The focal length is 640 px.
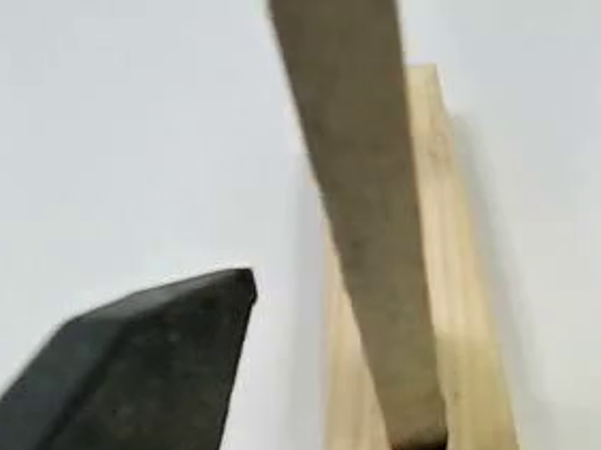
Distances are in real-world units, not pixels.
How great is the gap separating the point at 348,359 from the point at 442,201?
69 mm

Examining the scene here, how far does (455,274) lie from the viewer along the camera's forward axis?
15.8 centimetres

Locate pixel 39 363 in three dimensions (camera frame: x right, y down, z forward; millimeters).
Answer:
(-25, 14, 68)

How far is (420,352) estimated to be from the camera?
0.092 m

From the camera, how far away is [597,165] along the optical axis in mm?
219

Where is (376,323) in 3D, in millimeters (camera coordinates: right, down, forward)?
(10, 13, 87)

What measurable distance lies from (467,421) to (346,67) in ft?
0.301

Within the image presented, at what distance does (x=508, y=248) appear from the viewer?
0.199 m

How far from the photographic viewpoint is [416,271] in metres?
0.078

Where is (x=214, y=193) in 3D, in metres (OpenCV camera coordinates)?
(-0.031, -0.012, 0.246)

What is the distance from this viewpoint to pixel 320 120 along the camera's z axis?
6.2 cm

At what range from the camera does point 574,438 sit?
0.151 m

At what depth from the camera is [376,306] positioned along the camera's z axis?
0.083m

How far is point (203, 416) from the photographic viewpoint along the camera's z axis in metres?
0.084
